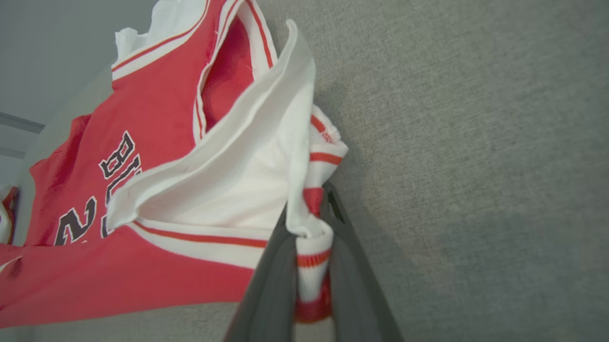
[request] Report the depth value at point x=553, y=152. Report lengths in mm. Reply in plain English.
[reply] Point x=553, y=152 has a depth from the camera of 90 millimetres.
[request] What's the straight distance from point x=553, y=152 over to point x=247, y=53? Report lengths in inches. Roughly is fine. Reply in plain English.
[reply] A string stretched from point x=553, y=152 to point x=247, y=53 would measure 7 inches.
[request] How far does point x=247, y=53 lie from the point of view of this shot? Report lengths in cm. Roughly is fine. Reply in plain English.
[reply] Relative to the camera, point x=247, y=53 sits at a depth of 16 centimetres.
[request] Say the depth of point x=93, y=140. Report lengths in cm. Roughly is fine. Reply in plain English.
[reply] Point x=93, y=140 sits 23 centimetres from the camera.
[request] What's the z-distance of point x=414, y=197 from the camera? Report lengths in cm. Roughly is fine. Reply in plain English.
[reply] The depth of point x=414, y=197 is 11 centimetres.
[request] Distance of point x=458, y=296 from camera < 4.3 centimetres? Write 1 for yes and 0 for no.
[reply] 0
